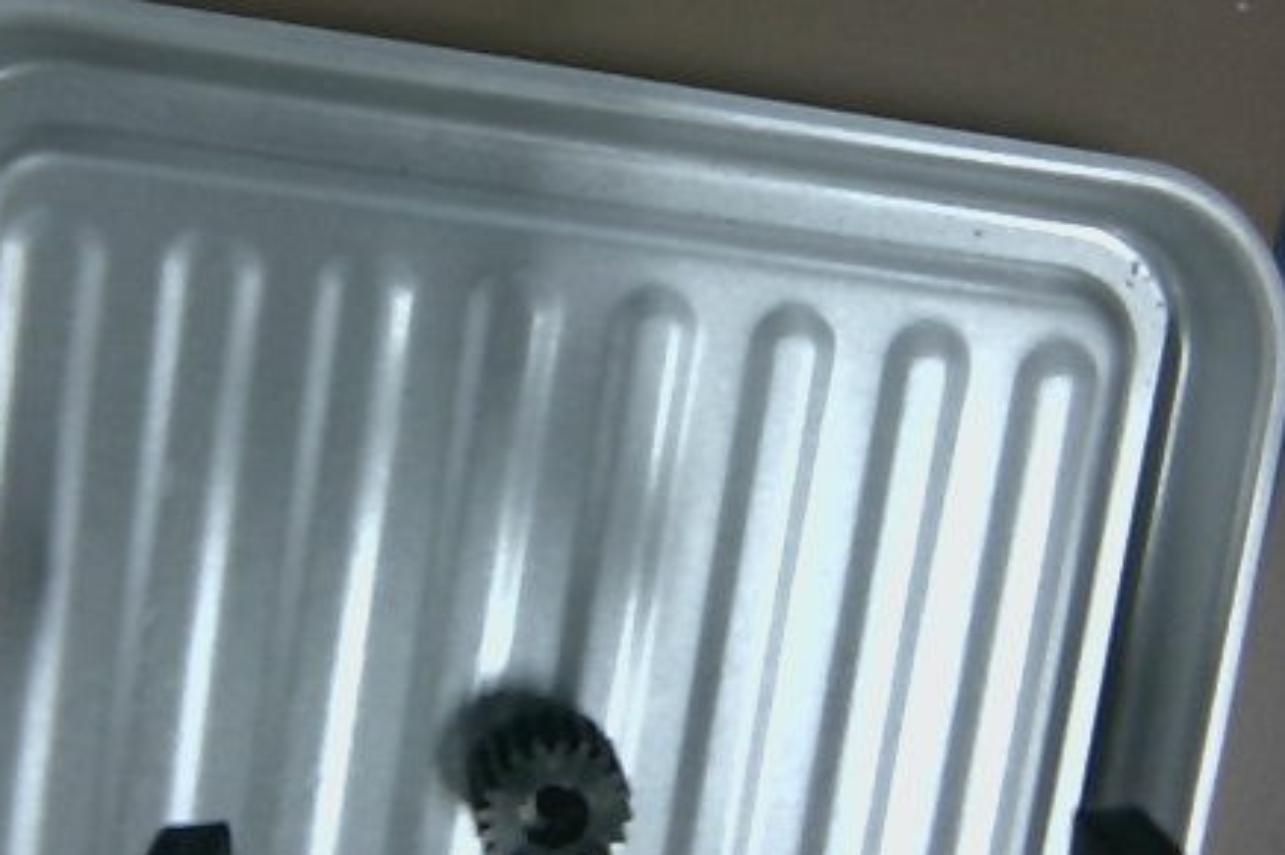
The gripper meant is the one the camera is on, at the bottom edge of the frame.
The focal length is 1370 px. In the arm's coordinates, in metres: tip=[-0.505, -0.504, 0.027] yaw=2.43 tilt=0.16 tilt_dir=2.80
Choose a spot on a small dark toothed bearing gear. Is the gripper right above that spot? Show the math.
Small dark toothed bearing gear: at (543, 785)
Spot straight below the gripper: (602, 771)
Offset right in the image ≈ -0.008 m
Offset up in the image ≈ -0.002 m
Image right, in the arm's axes = (cos(yaw), sin(yaw)) = (cos(2.43), sin(2.43)) = (-0.757, 0.653)
Image up, in the arm's axes = (-sin(yaw), cos(yaw)) = (-0.653, -0.757)
Move = offset right × image right + offset up × image up = -0.008 × (-0.757, 0.653) + (-0.002) × (-0.653, -0.757) = (0.007, -0.004) m
Goal = tip + move = (-0.505, -0.504) + (0.007, -0.004) = (-0.498, -0.508) m
Distance to move = √(0.007² + (-0.004)²) = 0.008 m
Lined up (within 0.02 m)? 0.008 < 0.02, so yes
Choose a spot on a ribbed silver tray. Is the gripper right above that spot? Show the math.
Ribbed silver tray: at (567, 122)
Spot straight below the gripper: (602, 771)
Offset right in the image ≈ -0.003 m
Offset up in the image ≈ 0.087 m
Image right, in the arm's axes = (cos(yaw), sin(yaw)) = (cos(2.43), sin(2.43)) = (-0.757, 0.653)
Image up, in the arm's axes = (-sin(yaw), cos(yaw)) = (-0.653, -0.757)
Move = offset right × image right + offset up × image up = -0.003 × (-0.757, 0.653) + 0.087 × (-0.653, -0.757) = (-0.055, -0.068) m
Goal = tip + move = (-0.505, -0.504) + (-0.055, -0.068) = (-0.560, -0.572) m
Distance to move = √((-0.055)² + (-0.068)²) = 0.087 m
Lined up (within 0.02 m)? 0.087 ≥ 0.02, so no
